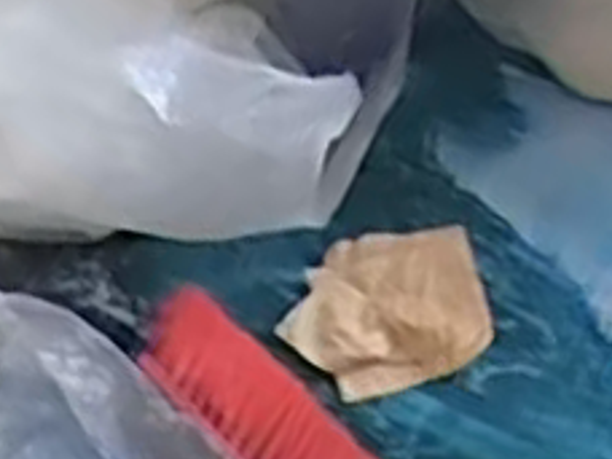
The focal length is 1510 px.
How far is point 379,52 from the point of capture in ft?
3.620

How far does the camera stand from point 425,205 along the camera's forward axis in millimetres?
1107

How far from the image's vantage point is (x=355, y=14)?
1083mm

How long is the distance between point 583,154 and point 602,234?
7.3 centimetres

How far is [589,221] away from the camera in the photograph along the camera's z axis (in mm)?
1098

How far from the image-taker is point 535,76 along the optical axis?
1159mm

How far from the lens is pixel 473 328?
3.387 feet

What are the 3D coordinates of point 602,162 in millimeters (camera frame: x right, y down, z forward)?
(220, -50, 1135)

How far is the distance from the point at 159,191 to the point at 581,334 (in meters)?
0.304

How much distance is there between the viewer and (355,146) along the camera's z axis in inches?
40.31

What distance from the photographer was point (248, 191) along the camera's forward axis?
3.254 feet

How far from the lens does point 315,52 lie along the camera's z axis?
3.599 ft

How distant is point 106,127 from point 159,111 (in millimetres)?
39

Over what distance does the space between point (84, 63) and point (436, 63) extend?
300 mm

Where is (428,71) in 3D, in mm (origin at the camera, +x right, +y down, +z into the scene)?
(91, -119, 1136)

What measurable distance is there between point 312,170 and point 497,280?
0.554 feet

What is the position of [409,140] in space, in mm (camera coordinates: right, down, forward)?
(77, -66, 1133)

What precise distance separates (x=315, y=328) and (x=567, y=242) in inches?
7.93
